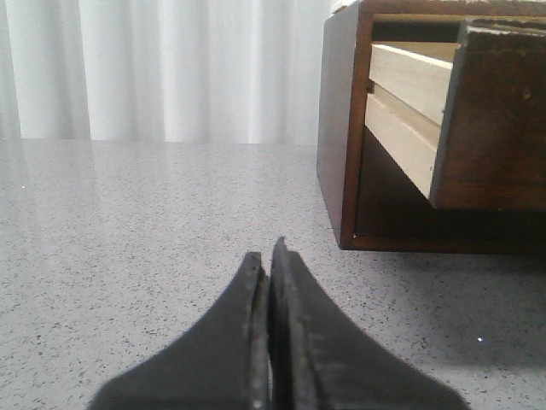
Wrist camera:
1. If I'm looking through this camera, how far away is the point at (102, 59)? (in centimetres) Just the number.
71.3
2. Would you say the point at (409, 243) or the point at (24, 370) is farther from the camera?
point at (409, 243)
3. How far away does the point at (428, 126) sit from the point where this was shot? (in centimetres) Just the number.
20.3
